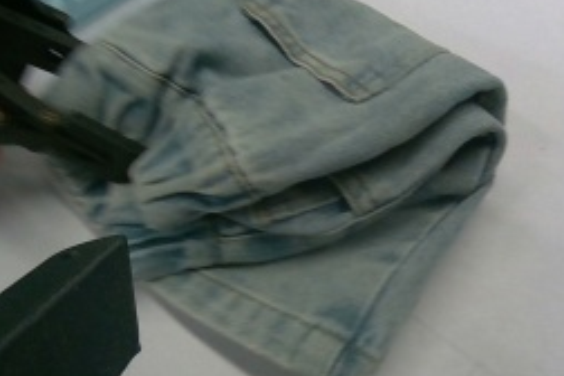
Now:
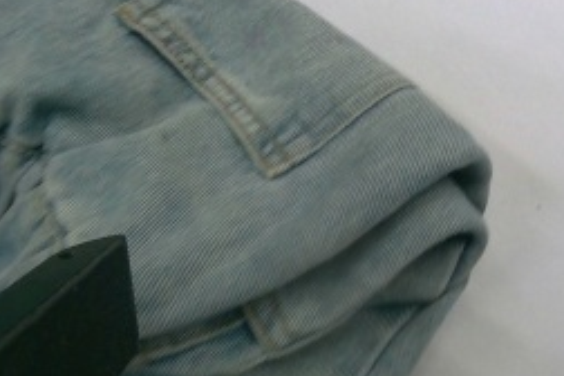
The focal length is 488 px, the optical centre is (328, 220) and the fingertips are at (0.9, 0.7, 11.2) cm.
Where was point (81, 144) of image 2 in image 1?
[225, 82]
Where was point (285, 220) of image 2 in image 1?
[371, 120]
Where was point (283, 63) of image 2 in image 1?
[357, 40]
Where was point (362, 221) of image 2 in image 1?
[425, 117]
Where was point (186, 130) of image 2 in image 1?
[296, 77]
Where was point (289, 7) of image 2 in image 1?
[360, 8]
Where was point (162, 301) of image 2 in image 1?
[297, 158]
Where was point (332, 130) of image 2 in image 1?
[397, 75]
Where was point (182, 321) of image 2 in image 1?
[309, 174]
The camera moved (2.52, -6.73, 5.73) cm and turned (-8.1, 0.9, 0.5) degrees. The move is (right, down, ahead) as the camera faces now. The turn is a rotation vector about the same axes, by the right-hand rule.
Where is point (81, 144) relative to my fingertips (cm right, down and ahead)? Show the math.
In image 1: (225, 82)
Lens distortion: small
With the camera's turn undone = (225, 82) rotated by (8.1, -0.9, -0.5) degrees = (210, 4)
Disparity in y = 4 - 144 = -140 px
Pixels from centre = 4 - 220 = -216 px
Depth = (focal length · move down - pixels from centre · move ahead) / disparity = (488 · (-6.73) - (-216) · 5.73) / (-140) = (-3284.24 - (-1237.68)) / (-140) = -2046.56 / (-140) = 14.6 cm
Right of the camera = (x - centre x) · depth / focal length = (81 - 328) · 14.6 / 488 = -7.4 cm
Down from the camera = (y - centre y) · depth / focal length = (144 - 220) · 14.6 / 488 = -2.3 cm
From the fingertips = (right, down, depth) - fingertips = (-7.4, -2.3, 14.6) - (0.9, 0.7, 11.2) = (-8.3, -3.0, 3.4) cm
Between the fingers? no
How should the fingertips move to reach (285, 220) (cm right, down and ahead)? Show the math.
In image 1: (371, 120)
Lens distortion: small
With the camera's turn undone = (371, 120) rotated by (8.1, -0.9, -0.5) degrees = (364, 45)
Disparity in y = 45 - 220 = -175 px
Pixels from centre = 45 - 220 = -175 px
Depth = (focal length · move down - pixels from centre · move ahead) / disparity = (488 · (-6.73) - (-175) · 5.73) / (-175) = (-3284.24 - (-1002.75)) / (-175) = -2281.49 / (-175) = 13.0 cm
Right of the camera = (x - centre x) · depth / focal length = (285 - 328) · 13.0 / 488 = -1.1 cm
Down from the camera = (y - centre y) · depth / focal length = (220 - 220) · 13.0 / 488 = 0.0 cm
From the fingertips = (right, down, depth) - fingertips = (-1.1, 0.0, 13.0) - (0.9, 0.7, 11.2) = (-2.0, -0.7, 1.8) cm
Between the fingers? no
